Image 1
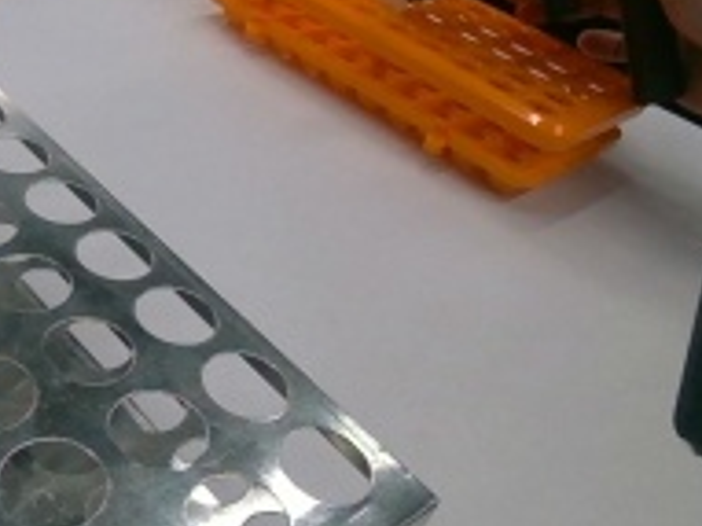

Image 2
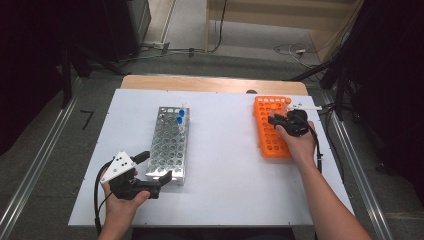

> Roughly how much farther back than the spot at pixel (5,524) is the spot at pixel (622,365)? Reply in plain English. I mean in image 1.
The spot at pixel (622,365) is more remote from the camera than the spot at pixel (5,524) by 0.227 metres.
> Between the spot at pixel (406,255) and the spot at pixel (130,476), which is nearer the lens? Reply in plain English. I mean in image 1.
Of the spot at pixel (130,476) and the spot at pixel (406,255), nearest the camera position is the spot at pixel (130,476).
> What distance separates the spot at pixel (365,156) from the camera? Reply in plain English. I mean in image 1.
Measured from the camera, the spot at pixel (365,156) is 0.422 metres away.
